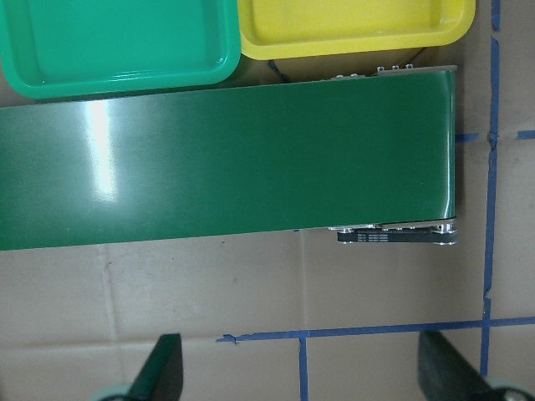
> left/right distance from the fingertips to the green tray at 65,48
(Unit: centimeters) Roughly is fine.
left 25
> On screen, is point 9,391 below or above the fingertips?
below
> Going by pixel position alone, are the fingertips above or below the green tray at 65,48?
below
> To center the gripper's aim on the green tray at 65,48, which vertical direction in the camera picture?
up
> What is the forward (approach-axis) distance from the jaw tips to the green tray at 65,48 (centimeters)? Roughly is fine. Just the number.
30
